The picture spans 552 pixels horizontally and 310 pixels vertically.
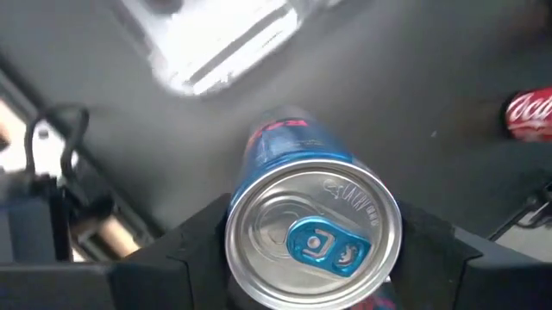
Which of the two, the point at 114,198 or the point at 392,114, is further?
the point at 392,114

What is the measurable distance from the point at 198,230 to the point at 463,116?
37.5 centimetres

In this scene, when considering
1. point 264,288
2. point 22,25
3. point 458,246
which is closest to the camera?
point 458,246

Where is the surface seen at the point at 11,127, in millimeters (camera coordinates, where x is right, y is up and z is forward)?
(-271, 32, 281)

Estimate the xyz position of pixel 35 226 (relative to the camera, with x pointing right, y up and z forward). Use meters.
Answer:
(-0.149, -0.041, 0.169)

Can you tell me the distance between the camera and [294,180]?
0.080m

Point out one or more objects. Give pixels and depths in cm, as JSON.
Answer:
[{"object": "blue soda can", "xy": [297, 151], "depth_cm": 8.4}]

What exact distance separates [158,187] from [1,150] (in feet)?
0.504

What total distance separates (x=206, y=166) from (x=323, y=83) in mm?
163

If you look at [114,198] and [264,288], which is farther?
[114,198]

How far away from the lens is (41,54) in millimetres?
287

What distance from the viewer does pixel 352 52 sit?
31.9 cm

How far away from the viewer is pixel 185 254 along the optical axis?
0.201 ft

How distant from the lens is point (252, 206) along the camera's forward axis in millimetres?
80

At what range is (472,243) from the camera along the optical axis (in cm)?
6.4

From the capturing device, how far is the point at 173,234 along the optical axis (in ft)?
0.232

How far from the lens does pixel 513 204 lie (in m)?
0.365

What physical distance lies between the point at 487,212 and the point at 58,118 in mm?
525
